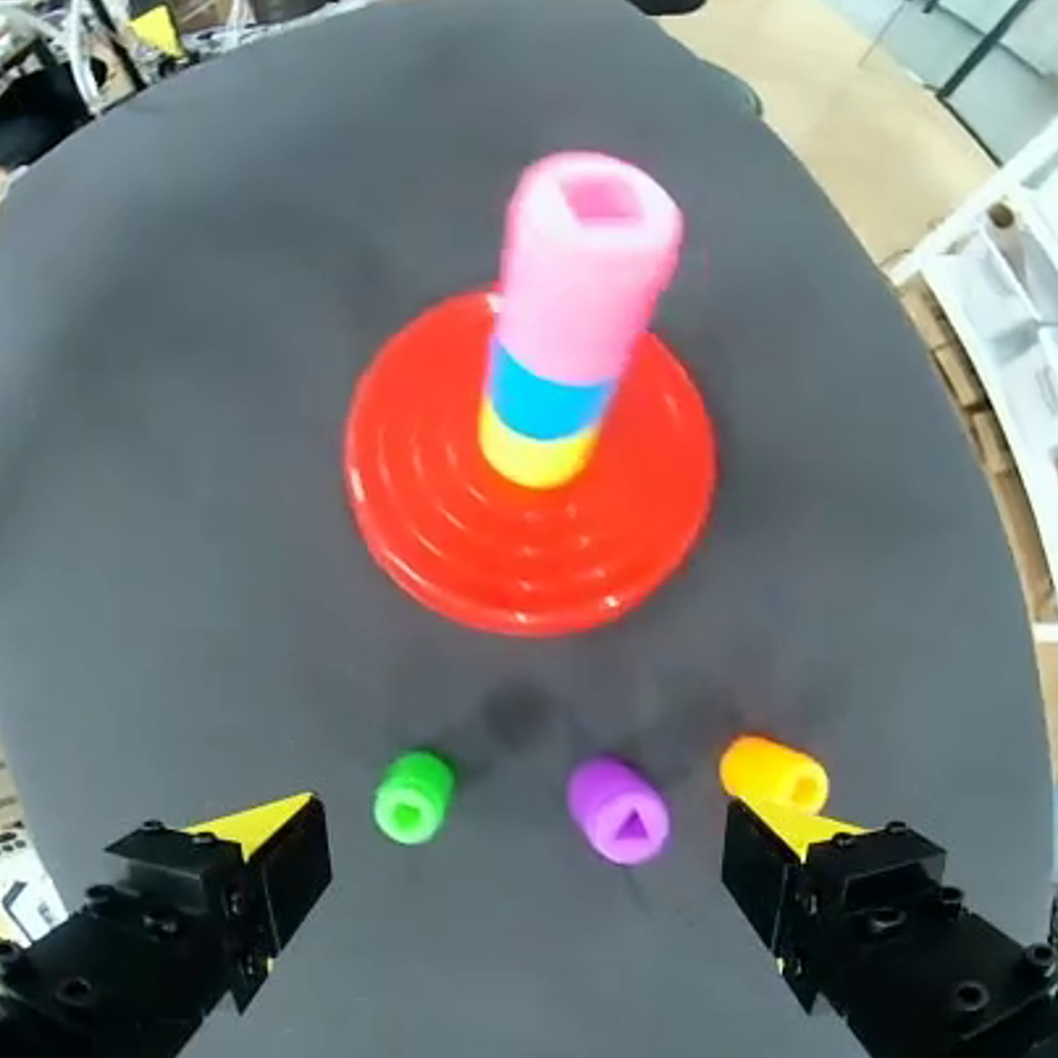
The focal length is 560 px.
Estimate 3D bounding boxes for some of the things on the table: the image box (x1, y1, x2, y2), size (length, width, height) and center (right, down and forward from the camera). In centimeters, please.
purple plastic block: [567, 759, 669, 864]; [3.6, 3.1, 5.2]; [3.5, 11.2, 20.7] cm

